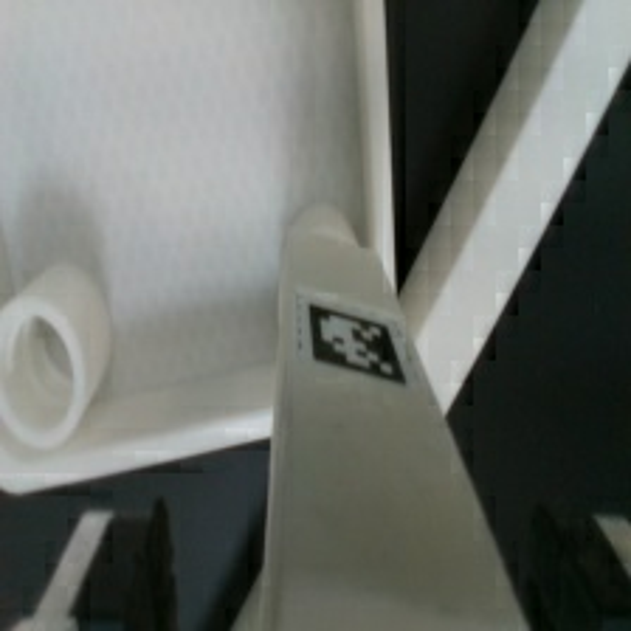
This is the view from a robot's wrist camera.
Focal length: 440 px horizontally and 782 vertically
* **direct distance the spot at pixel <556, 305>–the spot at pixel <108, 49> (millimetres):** 191
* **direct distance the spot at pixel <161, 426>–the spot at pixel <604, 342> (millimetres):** 192
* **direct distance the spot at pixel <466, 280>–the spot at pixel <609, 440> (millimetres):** 105
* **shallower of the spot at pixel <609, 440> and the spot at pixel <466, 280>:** spot at pixel <466, 280>
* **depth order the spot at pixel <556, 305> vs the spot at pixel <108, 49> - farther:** spot at pixel <556, 305>
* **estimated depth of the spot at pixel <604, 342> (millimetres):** 200
